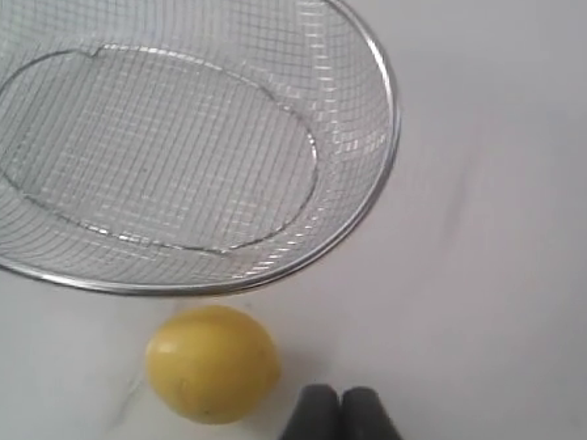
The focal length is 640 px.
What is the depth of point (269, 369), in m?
0.318
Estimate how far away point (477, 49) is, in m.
0.412
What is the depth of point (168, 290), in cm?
30.2
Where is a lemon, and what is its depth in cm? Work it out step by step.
Location: (212, 367)
Edge pixels: (169, 319), (255, 405)
Apparent size = sqrt((255 - 169)**2 + (405 - 319)**2) = 122 px
Real size ~ 5.9 cm
Distance = focal length * real size / apparent size = 640 * 5.9 / 122 = 31.0 cm
